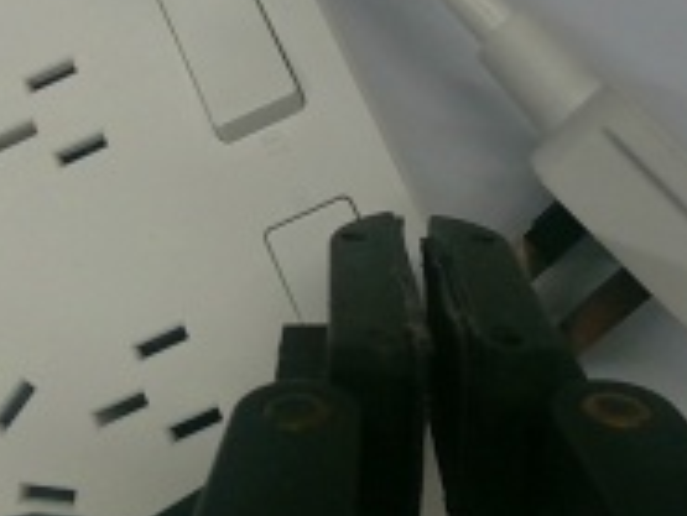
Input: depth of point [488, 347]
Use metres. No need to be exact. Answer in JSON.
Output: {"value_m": 0.07}
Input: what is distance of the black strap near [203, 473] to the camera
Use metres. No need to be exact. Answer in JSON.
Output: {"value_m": null}
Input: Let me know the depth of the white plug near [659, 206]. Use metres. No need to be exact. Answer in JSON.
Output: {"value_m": 0.10}
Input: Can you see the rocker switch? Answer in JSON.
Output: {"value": true}
